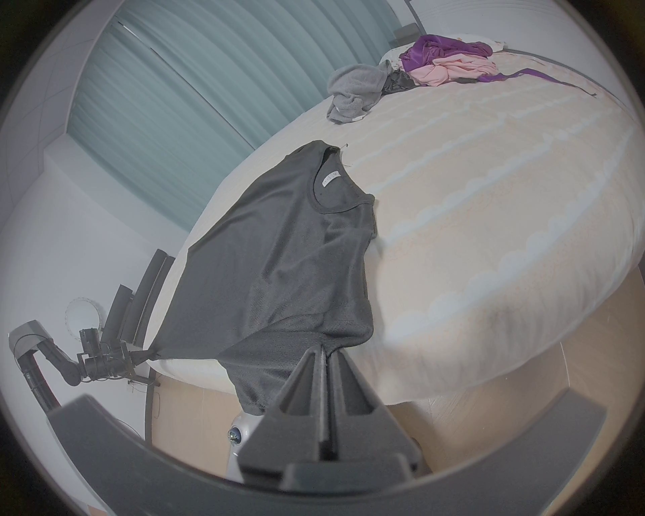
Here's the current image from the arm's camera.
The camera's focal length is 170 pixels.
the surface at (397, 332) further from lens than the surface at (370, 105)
No.
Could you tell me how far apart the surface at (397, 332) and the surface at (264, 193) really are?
37cm.
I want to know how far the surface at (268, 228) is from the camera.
27cm.
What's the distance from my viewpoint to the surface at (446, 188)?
14cm.
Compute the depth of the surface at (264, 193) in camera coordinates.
36cm.
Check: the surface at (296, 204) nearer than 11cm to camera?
No.
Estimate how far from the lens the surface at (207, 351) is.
21cm.
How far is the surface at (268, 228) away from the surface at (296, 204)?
6cm.
